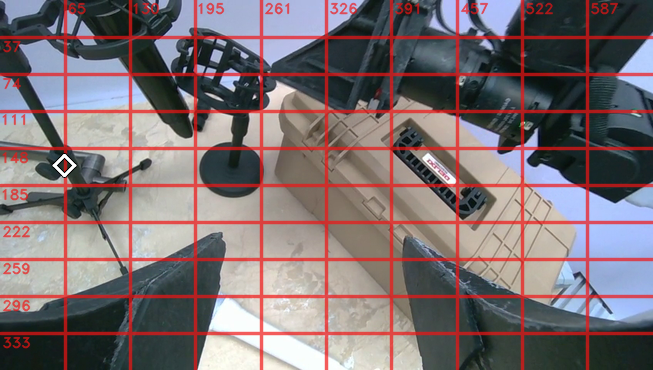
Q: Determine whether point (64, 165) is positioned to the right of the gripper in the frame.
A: No.
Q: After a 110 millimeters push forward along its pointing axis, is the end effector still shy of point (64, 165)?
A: Yes.
